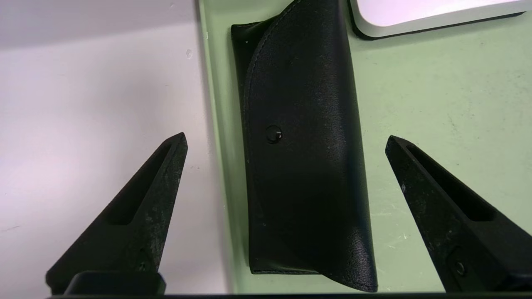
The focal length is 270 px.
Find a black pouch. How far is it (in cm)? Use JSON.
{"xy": [307, 189], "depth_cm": 14.1}
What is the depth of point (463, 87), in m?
0.18
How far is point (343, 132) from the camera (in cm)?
14.2
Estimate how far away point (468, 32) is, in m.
0.19
